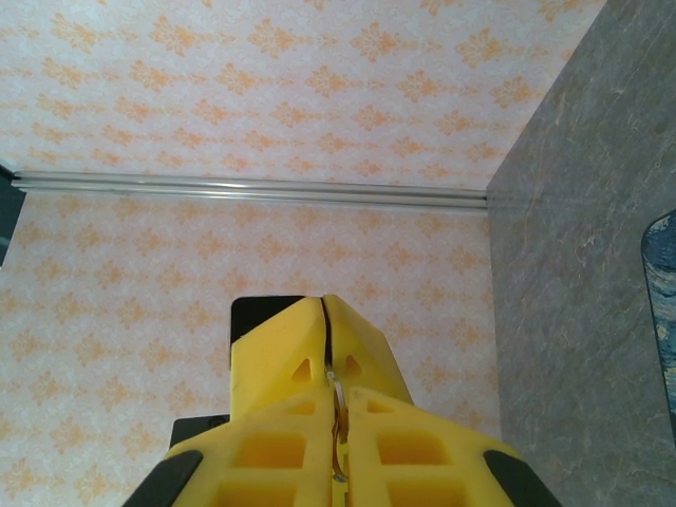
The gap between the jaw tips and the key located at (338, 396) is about 0.4 in.
